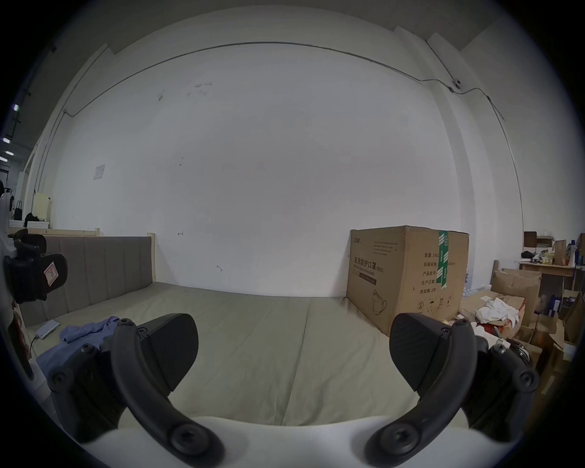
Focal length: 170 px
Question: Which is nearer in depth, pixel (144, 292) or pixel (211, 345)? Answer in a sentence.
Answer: Pixel (211, 345) is nearer the lens.

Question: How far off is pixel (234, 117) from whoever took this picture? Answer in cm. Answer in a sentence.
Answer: I'd say 116.2 cm.

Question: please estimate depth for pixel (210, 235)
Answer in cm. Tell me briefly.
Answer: Close to 114.4 cm.

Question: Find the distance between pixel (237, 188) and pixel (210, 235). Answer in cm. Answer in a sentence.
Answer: My estimate is 38.4 cm.

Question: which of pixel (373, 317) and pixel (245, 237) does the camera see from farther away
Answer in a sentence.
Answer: Pixel (245, 237) lies farther out.

